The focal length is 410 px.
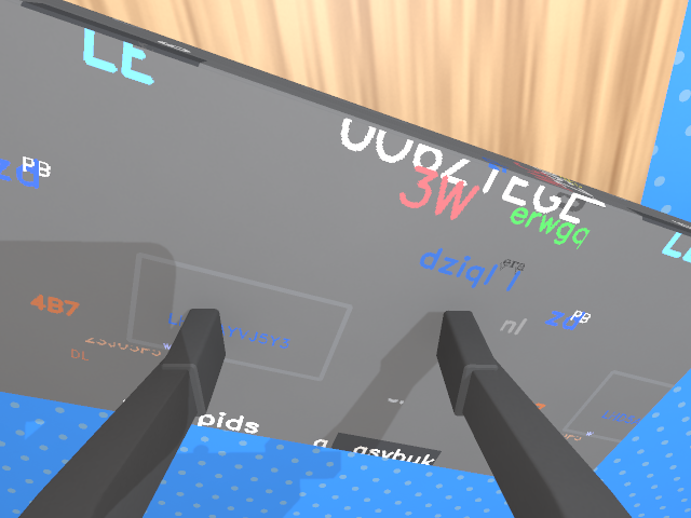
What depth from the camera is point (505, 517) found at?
0.722 ft

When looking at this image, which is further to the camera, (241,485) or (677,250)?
(241,485)

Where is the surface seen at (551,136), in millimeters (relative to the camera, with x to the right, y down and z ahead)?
(60, -36, 121)

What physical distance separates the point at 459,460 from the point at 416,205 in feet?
0.34

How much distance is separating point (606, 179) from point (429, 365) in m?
0.08

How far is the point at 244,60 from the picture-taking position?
107 mm

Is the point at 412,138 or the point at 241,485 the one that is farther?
the point at 241,485

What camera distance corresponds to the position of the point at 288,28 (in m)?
0.10

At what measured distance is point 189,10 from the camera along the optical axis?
10.1 cm

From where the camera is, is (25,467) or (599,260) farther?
(25,467)

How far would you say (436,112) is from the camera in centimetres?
11.6

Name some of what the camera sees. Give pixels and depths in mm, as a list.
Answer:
- box (307, 251): 106 mm

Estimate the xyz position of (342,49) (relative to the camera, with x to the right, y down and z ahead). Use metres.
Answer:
(-0.001, -0.054, 0.107)

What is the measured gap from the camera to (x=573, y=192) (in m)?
0.10

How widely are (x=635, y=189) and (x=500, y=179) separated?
63 mm

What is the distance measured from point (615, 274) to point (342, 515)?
0.18m

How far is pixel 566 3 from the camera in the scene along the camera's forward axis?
0.10 meters

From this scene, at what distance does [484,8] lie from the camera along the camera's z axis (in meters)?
0.10
